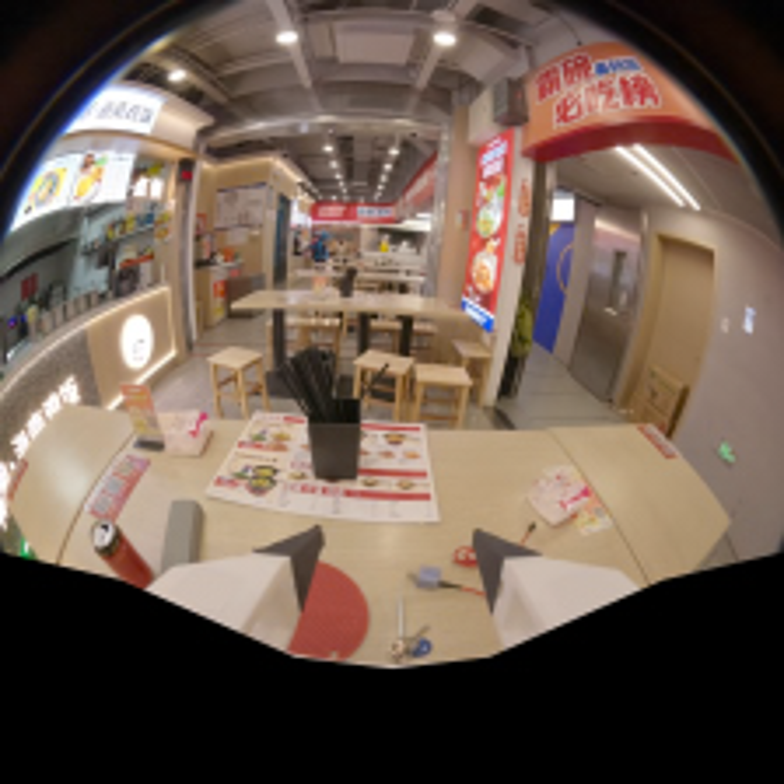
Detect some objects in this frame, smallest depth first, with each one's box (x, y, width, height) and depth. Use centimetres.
keys: [388, 598, 42, 67]; 27.3 cm
red round mat: [287, 564, 81, 98]; 29.6 cm
paper menu placemat: [206, 413, 235, 109]; 55.7 cm
wooden stool: [413, 364, 59, 63]; 175.3 cm
wooden stool: [206, 346, 64, 74]; 180.2 cm
red illuminated sign: [462, 130, 52, 202]; 196.5 cm
wooden stool: [452, 340, 42, 62]; 244.9 cm
wooden stool: [413, 322, 25, 38]; 298.4 cm
red illuminated sign: [312, 203, 87, 21]; 575.5 cm

